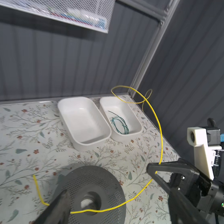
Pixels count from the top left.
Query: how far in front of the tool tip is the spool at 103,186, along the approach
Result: 215 millimetres.
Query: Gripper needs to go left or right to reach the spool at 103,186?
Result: Left.
